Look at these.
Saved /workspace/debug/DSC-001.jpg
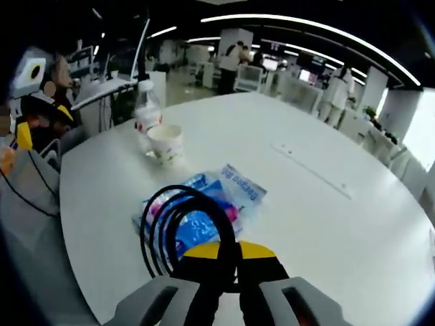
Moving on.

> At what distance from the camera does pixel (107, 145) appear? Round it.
Pixel (107, 145) sits about 37 cm away.
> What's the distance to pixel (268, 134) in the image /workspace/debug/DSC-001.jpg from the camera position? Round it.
Somewhere near 49 cm.
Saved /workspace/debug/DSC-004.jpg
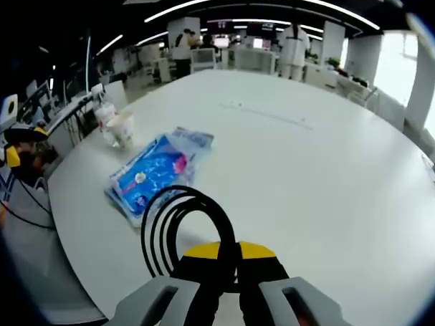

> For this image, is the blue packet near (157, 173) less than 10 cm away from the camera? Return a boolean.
false
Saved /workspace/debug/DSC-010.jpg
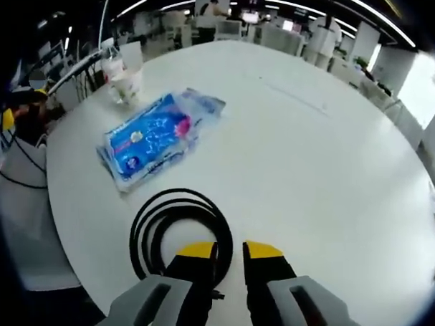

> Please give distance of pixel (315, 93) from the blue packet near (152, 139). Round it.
Approximately 46 cm.
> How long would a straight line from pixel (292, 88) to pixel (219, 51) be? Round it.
Roughly 41 cm in a straight line.
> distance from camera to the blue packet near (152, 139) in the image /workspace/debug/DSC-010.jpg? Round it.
I'd estimate 21 cm.
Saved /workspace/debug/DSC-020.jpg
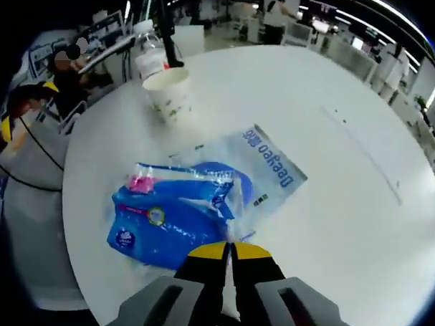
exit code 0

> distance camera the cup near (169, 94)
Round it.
The cup near (169, 94) sits about 18 cm away.
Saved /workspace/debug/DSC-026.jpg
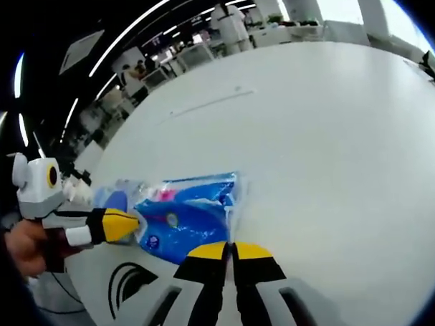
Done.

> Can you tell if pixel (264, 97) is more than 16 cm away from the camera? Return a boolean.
true
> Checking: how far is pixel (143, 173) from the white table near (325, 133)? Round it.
Estimated: 32 cm.
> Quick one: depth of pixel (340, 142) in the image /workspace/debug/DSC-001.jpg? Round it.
Maybe 56 cm.
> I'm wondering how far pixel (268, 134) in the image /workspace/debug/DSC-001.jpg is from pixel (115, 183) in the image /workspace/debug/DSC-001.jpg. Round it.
Looks like 47 cm.
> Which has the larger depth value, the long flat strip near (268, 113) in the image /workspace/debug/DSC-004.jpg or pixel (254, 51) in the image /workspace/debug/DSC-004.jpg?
Pixel (254, 51) in the image /workspace/debug/DSC-004.jpg, it's more distant.
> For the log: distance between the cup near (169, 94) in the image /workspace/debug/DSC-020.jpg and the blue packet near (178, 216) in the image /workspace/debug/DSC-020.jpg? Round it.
Approximately 15 cm.
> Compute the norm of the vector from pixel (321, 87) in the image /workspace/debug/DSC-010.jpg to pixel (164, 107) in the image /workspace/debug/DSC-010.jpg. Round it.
My estimate is 54 cm.
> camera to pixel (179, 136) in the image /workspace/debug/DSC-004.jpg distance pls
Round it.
Roughly 31 cm.
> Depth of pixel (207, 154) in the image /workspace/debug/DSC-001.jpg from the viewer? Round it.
Depth: 37 cm.
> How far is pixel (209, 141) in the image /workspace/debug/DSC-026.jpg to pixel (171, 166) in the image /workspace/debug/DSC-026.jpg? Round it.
Just about 8 cm.
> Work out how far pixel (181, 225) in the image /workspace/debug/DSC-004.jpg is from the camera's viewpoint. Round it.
It's about 19 cm away.
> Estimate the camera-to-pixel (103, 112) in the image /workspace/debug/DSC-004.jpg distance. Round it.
Roughly 28 cm.
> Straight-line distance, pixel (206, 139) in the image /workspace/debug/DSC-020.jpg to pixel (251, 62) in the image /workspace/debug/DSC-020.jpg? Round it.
Close to 34 cm.
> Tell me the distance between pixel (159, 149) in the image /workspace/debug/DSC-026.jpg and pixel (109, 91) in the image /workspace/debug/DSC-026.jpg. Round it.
468 cm
